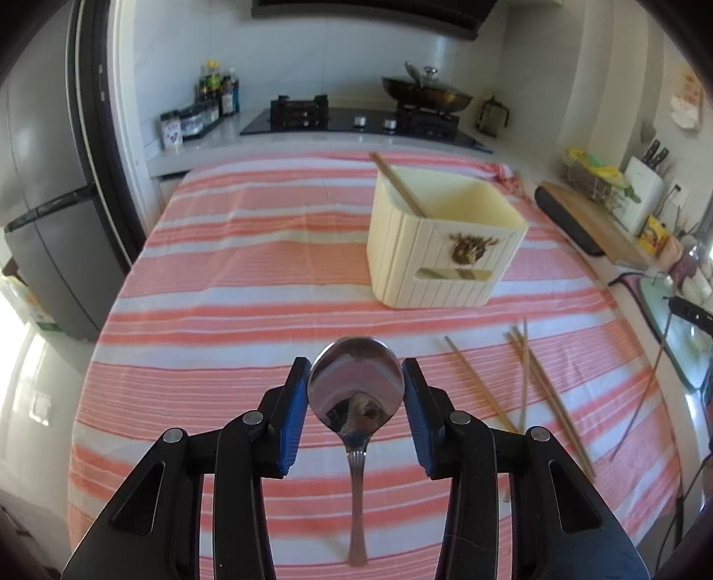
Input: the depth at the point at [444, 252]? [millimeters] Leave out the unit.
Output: 263
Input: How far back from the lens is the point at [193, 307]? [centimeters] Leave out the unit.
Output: 29.1
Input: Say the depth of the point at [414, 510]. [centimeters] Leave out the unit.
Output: 17.4
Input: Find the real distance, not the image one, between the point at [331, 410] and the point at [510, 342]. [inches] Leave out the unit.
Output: 11.3
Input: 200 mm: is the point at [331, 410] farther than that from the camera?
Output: no
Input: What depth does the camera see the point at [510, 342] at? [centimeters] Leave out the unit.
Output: 30.1
